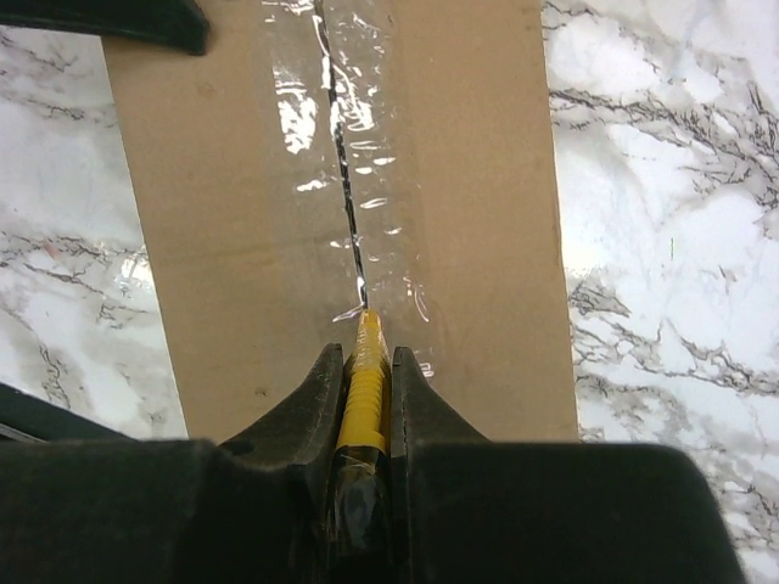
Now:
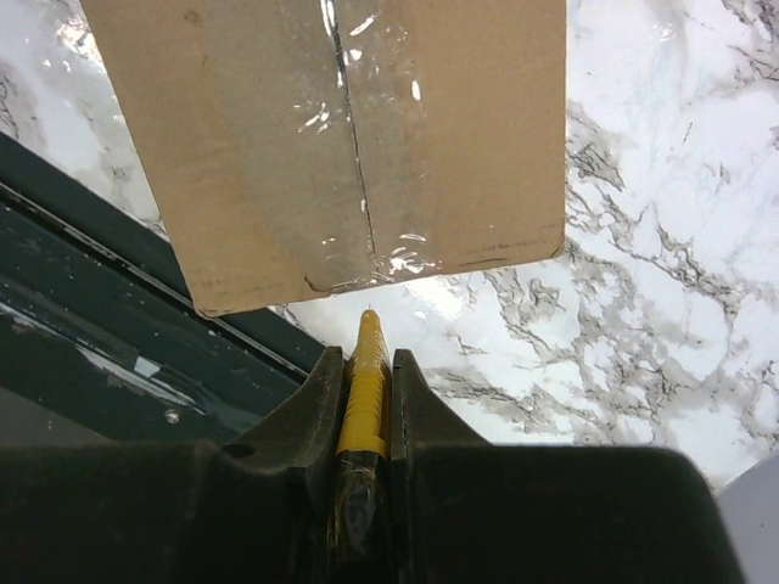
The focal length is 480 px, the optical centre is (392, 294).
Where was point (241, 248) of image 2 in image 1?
hidden
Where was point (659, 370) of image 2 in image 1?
[751, 489]
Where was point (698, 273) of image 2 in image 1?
[745, 374]
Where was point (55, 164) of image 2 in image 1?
[101, 423]
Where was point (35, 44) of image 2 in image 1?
[80, 328]
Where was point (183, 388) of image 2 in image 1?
out of view
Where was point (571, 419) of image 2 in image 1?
hidden
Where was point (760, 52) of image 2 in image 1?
[709, 165]
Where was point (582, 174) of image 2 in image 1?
[583, 311]
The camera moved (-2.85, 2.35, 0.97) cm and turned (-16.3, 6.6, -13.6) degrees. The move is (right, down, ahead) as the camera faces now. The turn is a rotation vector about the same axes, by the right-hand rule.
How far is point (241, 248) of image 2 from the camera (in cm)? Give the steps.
In image 1: hidden, so can't triangulate
Depth ≈ 19.2 cm
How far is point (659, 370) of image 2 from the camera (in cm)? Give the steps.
In image 1: (751, 489)
Lens distortion: small
Corrected for the turn = (751, 489) rotated by (16.3, -6.6, 13.6) degrees = (615, 396)
Shift in x = 615 - 659 = -44 px
Pixels from centre = 615 - 392 = 223 px
Depth = (focal length * move right - pixels from centre * move ahead) / shift = (480 * (-2.85) - 223 * 0.97) / (-44) = (-1368 - 216.31) / (-44) = -1584.31 / (-44) = 36.0 cm
